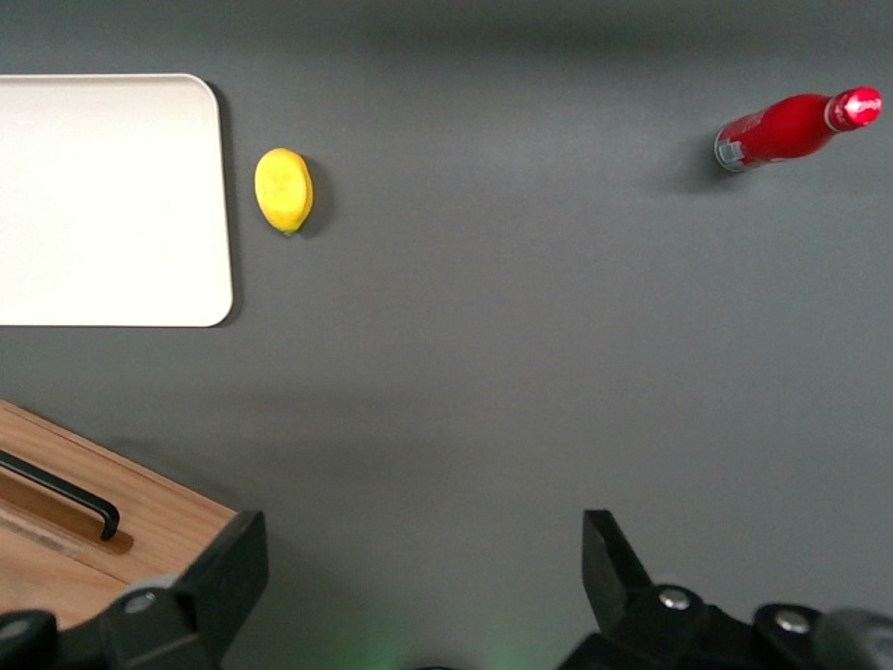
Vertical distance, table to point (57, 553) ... 17.0 cm
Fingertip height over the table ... 46.1 cm
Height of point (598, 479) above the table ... 0.0 cm
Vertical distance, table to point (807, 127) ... 13.9 cm
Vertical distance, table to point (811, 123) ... 14.1 cm
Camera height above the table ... 60.3 cm
